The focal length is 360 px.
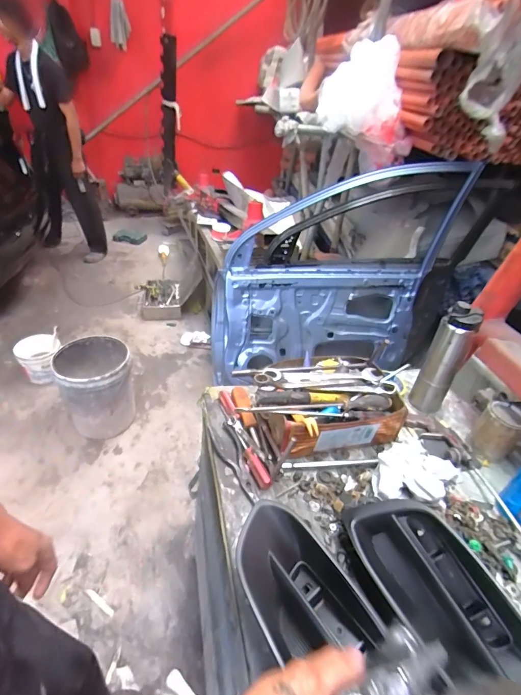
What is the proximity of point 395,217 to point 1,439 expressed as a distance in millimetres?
2217

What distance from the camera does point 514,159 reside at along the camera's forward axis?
1.562 metres

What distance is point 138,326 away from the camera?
89.43 inches

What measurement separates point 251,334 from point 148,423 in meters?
0.626

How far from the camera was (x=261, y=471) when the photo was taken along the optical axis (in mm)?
638

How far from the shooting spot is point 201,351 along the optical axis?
206.9 centimetres

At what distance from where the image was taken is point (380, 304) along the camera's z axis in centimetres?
172.6

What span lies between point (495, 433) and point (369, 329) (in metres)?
1.037

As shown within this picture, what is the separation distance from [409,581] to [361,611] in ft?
0.375

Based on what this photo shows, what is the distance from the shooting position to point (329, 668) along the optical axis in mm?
270

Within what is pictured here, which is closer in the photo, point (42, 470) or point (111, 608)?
point (111, 608)

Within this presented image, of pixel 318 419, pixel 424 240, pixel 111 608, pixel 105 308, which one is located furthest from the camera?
pixel 105 308

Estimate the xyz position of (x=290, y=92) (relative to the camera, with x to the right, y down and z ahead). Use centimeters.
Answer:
(17.7, -149.0, 211.1)

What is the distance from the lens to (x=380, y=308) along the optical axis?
1.766 meters

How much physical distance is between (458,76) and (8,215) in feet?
7.124

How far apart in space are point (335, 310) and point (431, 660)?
1.459 meters

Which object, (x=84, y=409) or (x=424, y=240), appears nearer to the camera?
(x=84, y=409)

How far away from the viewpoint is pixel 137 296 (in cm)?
237.9

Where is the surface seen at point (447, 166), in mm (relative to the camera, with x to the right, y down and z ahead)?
(741, -716, 1430)

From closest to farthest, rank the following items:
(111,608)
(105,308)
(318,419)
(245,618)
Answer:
(245,618) < (318,419) < (111,608) < (105,308)

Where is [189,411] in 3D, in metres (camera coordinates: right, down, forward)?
(-0.332, 0.298, 1.696)

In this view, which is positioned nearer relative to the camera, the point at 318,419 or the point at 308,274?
the point at 318,419

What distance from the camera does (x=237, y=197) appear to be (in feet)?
7.418
